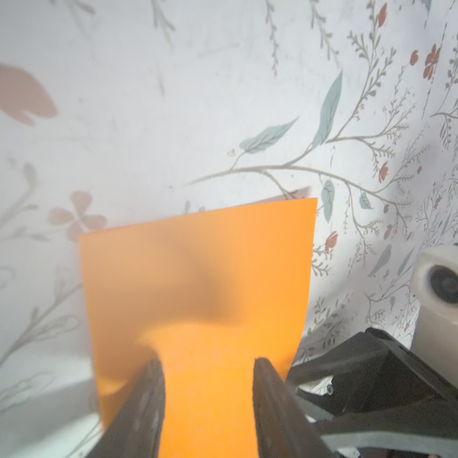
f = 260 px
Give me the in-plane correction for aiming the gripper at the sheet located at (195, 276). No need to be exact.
0 centimetres left; 3 centimetres up.
